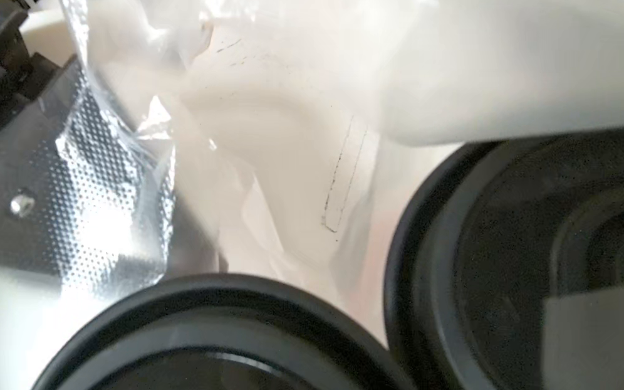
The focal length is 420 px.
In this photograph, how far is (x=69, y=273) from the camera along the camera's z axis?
11.0 cm

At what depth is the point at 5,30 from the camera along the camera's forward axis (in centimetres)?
12.3

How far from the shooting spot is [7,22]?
0.12 m

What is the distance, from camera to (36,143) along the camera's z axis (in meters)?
0.12

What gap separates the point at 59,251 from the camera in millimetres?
111
